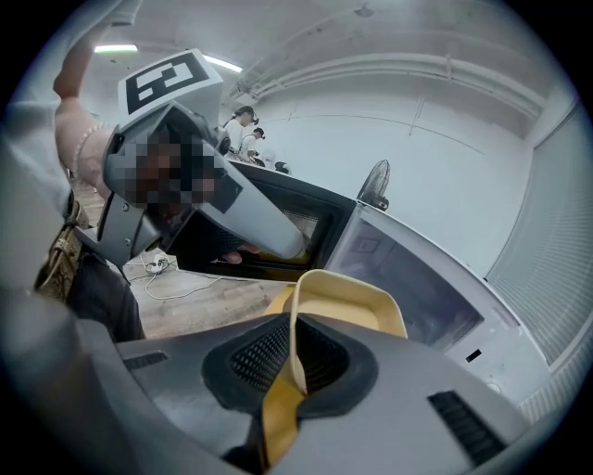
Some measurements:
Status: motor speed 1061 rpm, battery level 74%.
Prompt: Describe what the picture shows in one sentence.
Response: A fisheye view shows a gripper with yellow fingers near a pale yellow container in front of an open microwave, with a person using another gripper on the left and other people in the background.

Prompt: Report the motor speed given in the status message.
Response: 1061 rpm

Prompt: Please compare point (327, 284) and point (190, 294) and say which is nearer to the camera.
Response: point (327, 284)

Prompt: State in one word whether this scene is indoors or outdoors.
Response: Indoors

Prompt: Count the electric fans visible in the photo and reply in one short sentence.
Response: There is one electric fan.

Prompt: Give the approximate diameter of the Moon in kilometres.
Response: About 3,475 km

